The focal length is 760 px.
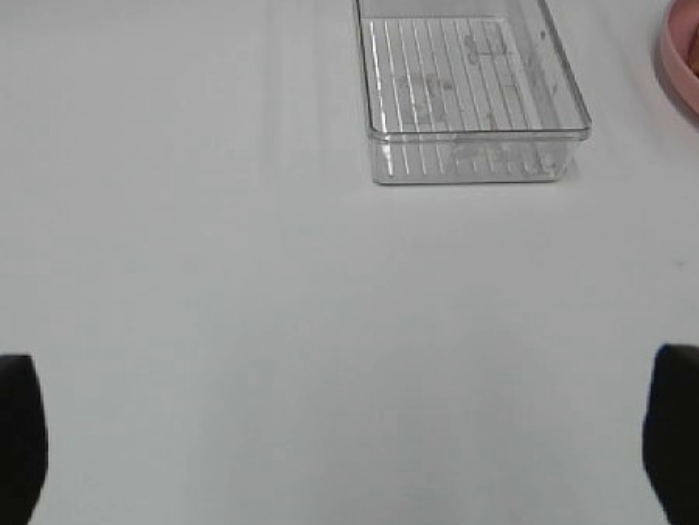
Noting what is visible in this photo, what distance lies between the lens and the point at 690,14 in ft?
1.882

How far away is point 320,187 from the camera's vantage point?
480 millimetres

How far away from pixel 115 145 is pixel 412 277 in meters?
0.212

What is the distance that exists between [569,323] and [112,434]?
0.245 meters

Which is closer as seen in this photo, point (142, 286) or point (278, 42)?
point (142, 286)

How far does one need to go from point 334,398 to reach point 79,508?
0.127 meters

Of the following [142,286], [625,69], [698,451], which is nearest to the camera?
[698,451]

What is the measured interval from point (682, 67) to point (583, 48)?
77 mm

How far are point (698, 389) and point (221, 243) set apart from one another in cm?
36.5

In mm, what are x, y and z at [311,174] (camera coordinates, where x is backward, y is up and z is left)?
(-486, 56, 24)

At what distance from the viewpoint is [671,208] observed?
1.579ft

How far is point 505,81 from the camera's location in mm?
545

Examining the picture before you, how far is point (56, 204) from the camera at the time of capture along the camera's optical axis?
46.2cm

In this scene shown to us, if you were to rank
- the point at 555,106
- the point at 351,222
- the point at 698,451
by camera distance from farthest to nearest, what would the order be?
the point at 555,106 → the point at 351,222 → the point at 698,451

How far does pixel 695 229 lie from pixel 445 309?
17.0 cm

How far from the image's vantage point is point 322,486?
36.8cm

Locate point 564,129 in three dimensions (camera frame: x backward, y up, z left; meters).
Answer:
(-0.454, 0.079, -0.128)

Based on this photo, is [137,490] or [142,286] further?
[142,286]

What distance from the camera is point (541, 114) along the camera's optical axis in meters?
0.527

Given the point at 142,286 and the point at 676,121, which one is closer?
the point at 142,286

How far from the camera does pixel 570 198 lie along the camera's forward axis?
0.483m

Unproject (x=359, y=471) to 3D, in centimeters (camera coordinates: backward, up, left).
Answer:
(-37.3, -9.8, -0.5)

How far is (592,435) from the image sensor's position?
390 mm
